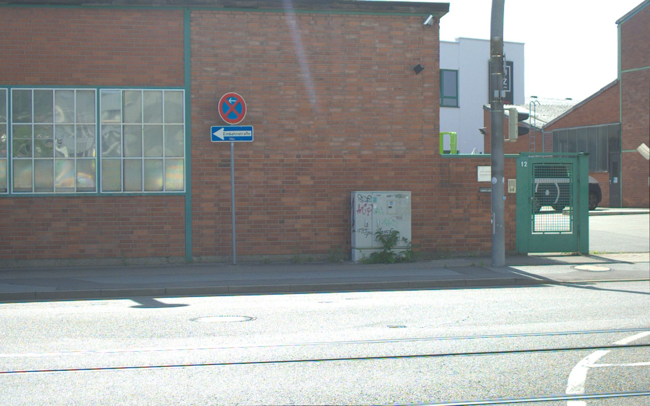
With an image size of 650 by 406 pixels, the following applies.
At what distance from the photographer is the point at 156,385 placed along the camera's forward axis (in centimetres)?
888

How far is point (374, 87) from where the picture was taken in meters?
22.8

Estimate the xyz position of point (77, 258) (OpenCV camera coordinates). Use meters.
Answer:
(-4.61, 1.11, 21.78)

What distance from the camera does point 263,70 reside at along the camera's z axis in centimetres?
2237

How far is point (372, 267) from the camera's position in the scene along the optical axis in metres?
21.8

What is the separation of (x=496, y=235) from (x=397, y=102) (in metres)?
3.32

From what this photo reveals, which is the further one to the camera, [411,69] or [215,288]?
[411,69]

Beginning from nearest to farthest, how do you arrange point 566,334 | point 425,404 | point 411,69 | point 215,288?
point 425,404 < point 566,334 < point 215,288 < point 411,69

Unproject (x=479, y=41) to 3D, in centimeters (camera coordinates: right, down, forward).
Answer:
(931, -929, 6890)

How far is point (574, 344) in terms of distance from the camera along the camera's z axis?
10.8 m

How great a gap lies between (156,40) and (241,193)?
330cm

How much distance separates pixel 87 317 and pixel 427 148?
10236 millimetres

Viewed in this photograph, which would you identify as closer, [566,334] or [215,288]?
[566,334]

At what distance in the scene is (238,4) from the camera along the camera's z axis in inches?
869

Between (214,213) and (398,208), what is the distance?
355 cm

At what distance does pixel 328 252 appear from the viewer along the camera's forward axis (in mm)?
22661

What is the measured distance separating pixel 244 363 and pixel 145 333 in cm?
291

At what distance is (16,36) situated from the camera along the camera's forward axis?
2148cm

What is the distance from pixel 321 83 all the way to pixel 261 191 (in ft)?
7.87

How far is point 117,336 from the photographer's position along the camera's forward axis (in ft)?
40.2

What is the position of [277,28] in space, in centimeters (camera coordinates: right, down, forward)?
(-87, -327, 2242)

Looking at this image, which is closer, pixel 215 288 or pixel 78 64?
pixel 215 288

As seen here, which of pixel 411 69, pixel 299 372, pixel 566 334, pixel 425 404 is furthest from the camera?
pixel 411 69
